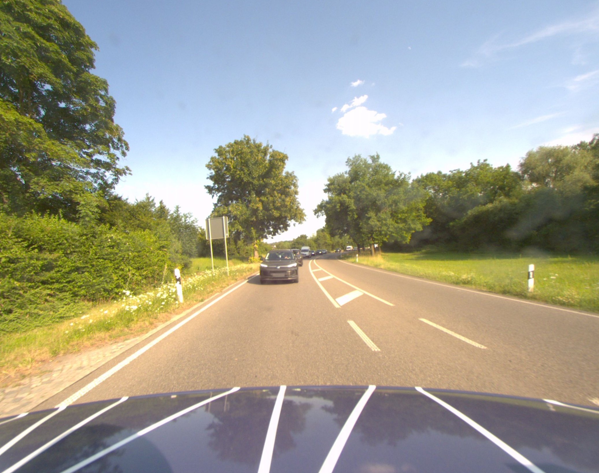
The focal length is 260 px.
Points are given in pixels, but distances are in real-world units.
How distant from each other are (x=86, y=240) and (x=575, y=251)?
1790 inches

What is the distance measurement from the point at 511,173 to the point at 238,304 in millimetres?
66498

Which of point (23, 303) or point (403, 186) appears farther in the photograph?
point (403, 186)

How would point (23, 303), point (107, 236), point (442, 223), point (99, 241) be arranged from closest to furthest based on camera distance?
point (23, 303), point (99, 241), point (107, 236), point (442, 223)

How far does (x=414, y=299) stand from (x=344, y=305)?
8.63 ft

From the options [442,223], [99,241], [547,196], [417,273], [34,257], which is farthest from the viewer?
[442,223]

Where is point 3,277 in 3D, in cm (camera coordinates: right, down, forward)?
(-674, 94, 549)

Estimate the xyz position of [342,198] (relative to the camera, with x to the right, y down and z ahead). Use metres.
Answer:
(5.65, -5.00, 36.47)

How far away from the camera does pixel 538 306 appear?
781 cm

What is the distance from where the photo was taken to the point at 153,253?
39.9 feet

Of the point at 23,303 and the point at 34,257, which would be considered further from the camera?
the point at 34,257

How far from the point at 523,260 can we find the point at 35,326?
3712cm

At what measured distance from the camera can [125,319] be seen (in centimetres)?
586

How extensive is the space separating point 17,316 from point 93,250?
3.03m

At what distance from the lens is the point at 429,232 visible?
207ft

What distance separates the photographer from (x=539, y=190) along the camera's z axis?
1663 inches

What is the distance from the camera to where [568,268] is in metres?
21.0

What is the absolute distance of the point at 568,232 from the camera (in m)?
33.4

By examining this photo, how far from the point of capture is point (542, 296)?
8.45 metres

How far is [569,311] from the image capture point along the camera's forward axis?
7173 mm

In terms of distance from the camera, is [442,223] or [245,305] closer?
[245,305]

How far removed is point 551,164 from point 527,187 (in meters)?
5.99

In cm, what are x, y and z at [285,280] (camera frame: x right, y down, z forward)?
(-70, 202, 1188)
